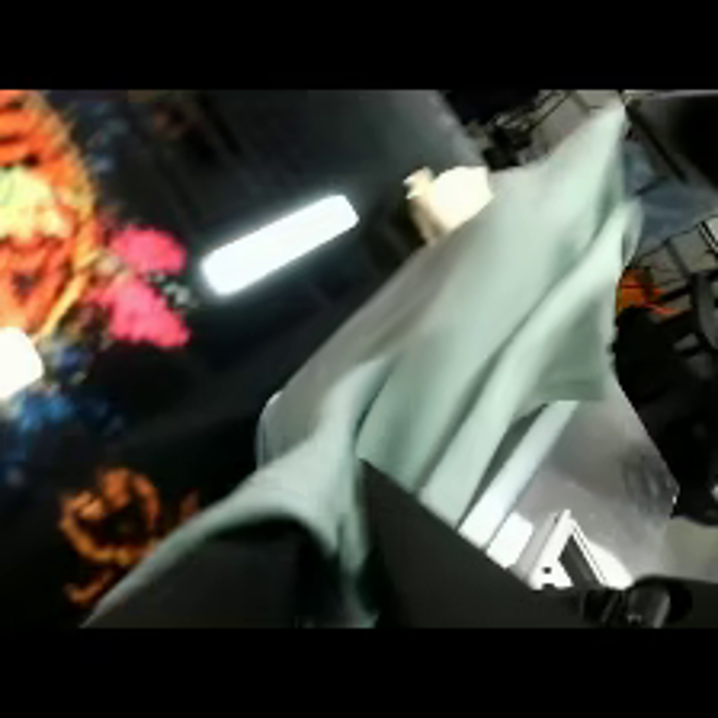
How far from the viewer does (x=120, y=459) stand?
0.55 meters

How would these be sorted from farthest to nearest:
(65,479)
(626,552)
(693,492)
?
(693,492)
(626,552)
(65,479)

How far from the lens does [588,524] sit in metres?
0.97

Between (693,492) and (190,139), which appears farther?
(693,492)

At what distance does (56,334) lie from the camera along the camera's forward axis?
55.5cm

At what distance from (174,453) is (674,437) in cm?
151.6

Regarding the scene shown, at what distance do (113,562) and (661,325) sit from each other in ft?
6.10

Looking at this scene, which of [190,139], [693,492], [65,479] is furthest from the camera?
[693,492]

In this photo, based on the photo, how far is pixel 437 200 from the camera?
0.94 m

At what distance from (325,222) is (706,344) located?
1.31 meters

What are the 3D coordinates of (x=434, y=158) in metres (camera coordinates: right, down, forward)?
(0.135, -0.289, 1.046)

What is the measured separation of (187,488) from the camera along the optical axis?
58.3 cm

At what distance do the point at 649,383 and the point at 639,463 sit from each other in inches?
35.18

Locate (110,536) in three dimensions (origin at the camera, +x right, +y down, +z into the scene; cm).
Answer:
(-15.3, 11.4, 52.7)

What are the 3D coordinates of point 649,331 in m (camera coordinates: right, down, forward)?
(0.845, -0.106, 2.069)

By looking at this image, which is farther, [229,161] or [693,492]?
[693,492]

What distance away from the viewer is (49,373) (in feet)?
1.77

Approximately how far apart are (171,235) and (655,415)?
59.12 inches

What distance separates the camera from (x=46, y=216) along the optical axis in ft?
1.93

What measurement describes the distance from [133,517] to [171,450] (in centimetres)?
6.3

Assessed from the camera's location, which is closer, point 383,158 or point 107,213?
point 107,213

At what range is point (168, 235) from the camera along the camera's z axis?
665mm

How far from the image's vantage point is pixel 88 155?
63.9 cm
